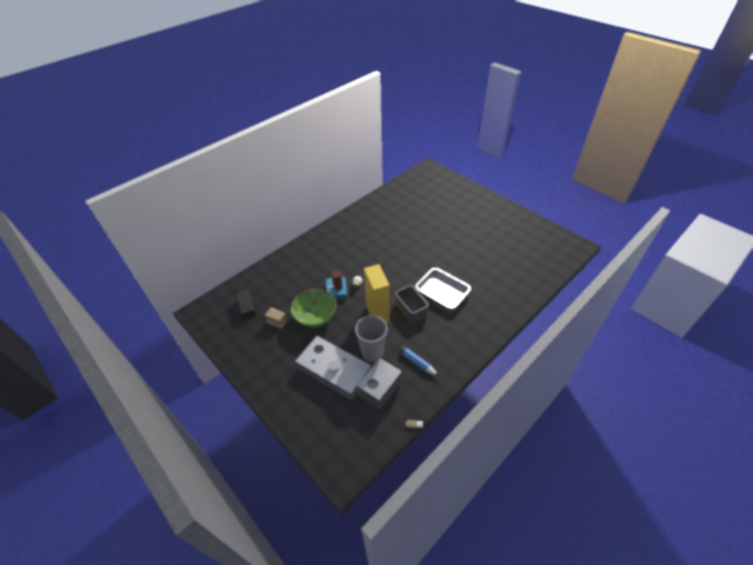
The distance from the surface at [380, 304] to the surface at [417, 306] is 5 in.
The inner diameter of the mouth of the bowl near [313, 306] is 4 in.
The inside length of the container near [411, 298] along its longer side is 3 in.
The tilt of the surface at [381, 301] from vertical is 0°.
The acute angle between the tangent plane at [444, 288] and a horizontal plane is 0°.
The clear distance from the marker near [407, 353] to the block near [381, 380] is 2 in.
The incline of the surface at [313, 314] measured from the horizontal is 0°.
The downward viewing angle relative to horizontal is 48°.
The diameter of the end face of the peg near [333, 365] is 1 in.
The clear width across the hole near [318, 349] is 1 in.
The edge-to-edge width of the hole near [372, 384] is 1 in.
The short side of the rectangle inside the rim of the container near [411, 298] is 2 in.
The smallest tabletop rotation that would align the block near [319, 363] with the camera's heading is 56°.
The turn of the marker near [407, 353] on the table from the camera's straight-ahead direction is 46°.
